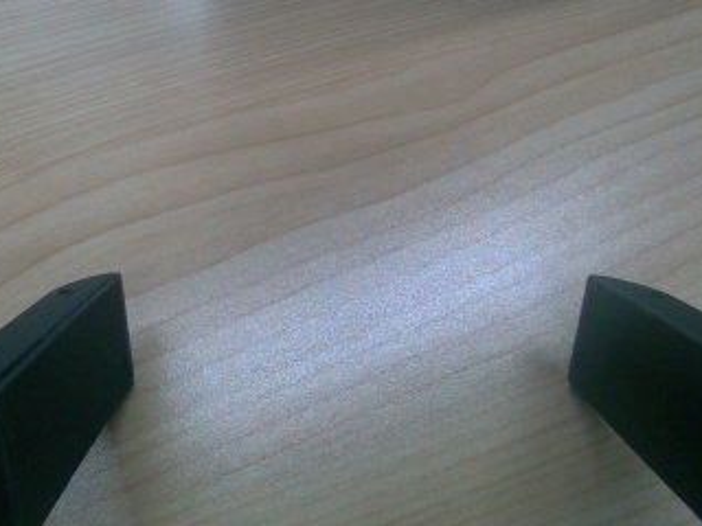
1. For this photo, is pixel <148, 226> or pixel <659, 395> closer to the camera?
Pixel <659, 395>.
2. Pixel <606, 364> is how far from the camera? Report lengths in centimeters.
8 cm.
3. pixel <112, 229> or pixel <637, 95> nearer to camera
Pixel <112, 229>.
